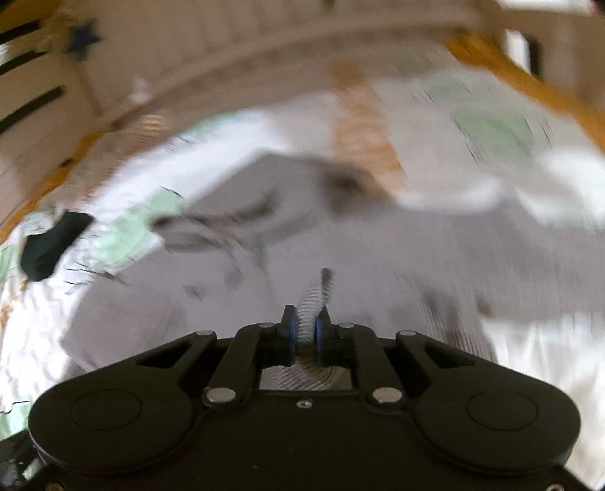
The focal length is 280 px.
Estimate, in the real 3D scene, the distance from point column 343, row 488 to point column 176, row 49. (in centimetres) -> The distance is about 135.7 cm.
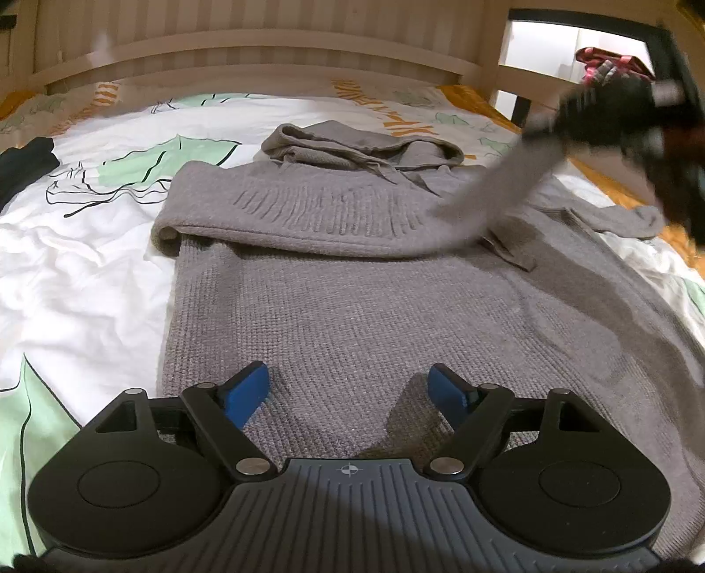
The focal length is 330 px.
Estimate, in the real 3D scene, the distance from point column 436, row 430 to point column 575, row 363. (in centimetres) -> The distance is about 10.6 cm.
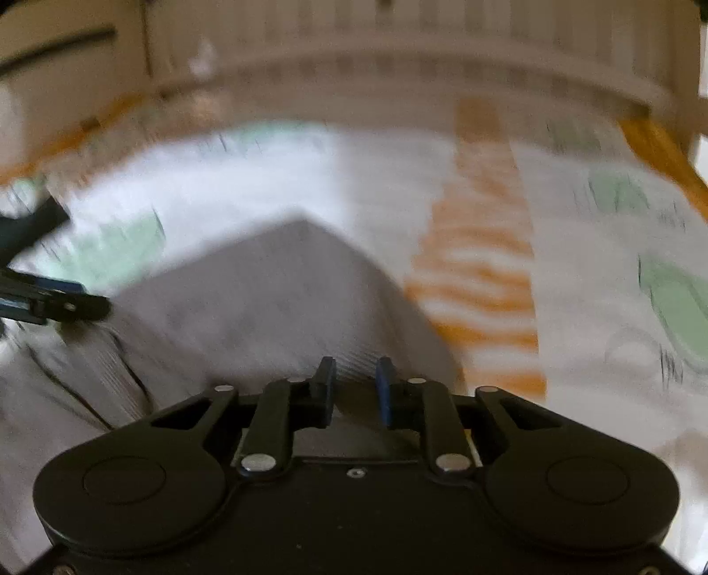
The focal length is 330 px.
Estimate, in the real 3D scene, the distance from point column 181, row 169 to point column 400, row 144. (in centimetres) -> The distance is about 37.9 cm.
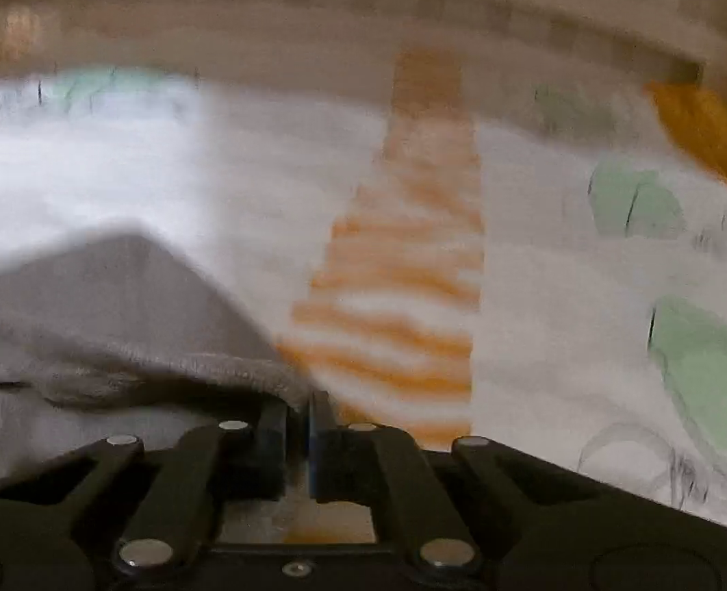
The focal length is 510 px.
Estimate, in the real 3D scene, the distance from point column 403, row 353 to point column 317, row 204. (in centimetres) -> The distance is about 15.2 cm.
